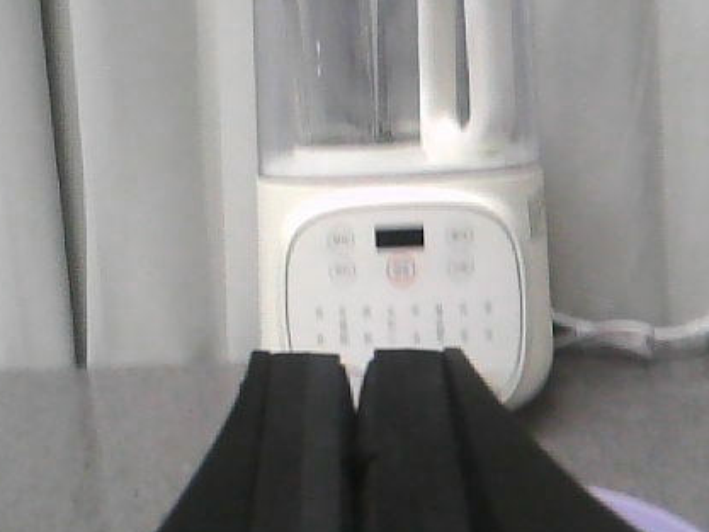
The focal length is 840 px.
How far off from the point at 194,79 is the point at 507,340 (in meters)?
0.365

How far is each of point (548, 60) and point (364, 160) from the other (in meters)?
0.226

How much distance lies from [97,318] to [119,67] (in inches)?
8.53

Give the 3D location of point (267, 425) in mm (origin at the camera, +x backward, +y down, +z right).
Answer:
(-94, 17, -9)

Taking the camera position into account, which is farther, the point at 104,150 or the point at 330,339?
the point at 104,150

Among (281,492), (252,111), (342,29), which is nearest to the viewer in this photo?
(281,492)

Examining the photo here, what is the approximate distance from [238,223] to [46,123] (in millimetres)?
186

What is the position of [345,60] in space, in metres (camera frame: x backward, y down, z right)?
(-0.587, -0.146, -0.006)

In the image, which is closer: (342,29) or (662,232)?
(342,29)

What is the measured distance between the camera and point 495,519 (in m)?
0.077

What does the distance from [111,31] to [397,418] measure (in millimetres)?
660

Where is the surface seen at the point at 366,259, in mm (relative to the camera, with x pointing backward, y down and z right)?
(-519, -4, 7)

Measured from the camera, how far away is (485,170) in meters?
0.525

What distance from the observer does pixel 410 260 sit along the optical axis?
518mm

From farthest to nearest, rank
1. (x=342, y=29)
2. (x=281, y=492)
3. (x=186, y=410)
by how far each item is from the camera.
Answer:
(x=186, y=410) → (x=342, y=29) → (x=281, y=492)

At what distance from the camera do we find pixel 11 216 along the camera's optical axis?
28.57 inches

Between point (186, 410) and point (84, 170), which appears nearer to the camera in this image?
point (186, 410)

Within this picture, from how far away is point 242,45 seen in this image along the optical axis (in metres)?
0.682

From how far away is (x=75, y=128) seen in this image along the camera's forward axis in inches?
28.43

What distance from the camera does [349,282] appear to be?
0.523m

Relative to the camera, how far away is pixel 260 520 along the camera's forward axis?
3.12 inches

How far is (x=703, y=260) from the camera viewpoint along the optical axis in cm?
70.7
